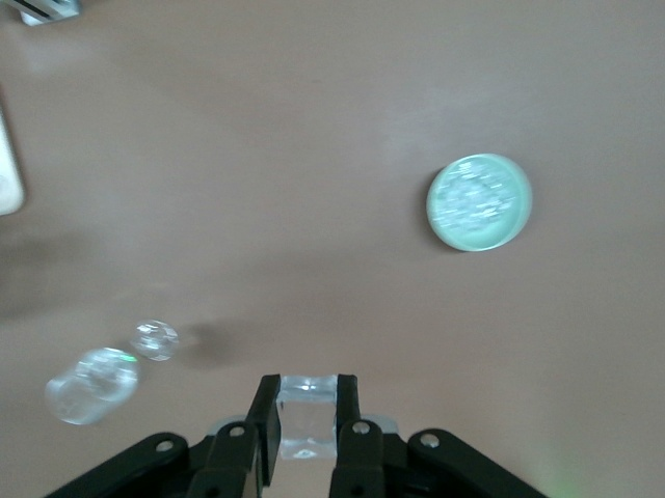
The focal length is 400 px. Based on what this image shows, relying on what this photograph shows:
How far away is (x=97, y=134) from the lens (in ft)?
2.055

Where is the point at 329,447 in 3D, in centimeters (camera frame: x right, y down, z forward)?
(-0.2, 7.2, 14.6)

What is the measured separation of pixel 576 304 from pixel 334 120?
1.551 feet

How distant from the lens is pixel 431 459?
0.101 meters

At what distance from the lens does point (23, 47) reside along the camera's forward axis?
610 mm

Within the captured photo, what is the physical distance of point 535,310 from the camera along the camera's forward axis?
2.073 feet

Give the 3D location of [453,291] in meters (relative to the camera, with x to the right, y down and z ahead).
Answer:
(0.187, 0.064, 0.634)

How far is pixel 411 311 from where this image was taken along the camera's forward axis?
64.3cm

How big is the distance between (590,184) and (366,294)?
1.234ft

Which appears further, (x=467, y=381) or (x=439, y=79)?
(x=467, y=381)

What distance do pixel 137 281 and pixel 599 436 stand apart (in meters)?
0.805

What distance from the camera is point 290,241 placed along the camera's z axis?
2.087 ft

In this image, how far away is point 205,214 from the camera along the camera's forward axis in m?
0.637

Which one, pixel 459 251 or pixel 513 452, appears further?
pixel 513 452

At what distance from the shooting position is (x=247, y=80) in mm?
601

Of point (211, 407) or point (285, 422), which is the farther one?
point (211, 407)

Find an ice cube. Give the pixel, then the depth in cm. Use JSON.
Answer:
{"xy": [306, 423], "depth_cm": 14.9}

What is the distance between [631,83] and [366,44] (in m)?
0.385
